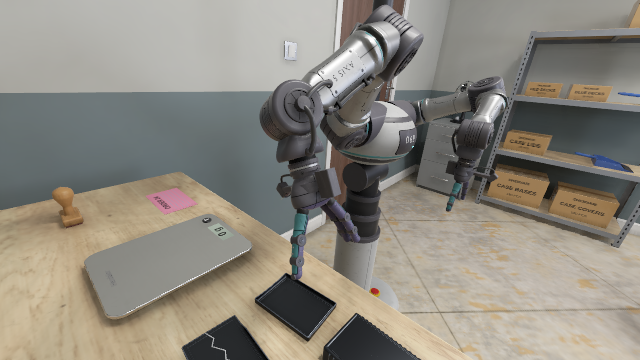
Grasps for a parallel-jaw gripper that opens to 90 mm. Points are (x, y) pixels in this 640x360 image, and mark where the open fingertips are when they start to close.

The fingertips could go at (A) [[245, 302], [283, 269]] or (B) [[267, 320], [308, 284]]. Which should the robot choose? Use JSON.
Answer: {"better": "B", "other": "slips"}

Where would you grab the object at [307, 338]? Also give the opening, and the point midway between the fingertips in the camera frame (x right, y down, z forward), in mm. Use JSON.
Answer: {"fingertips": [[272, 325], [312, 285]], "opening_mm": 90, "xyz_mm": [-38, 183, 379]}

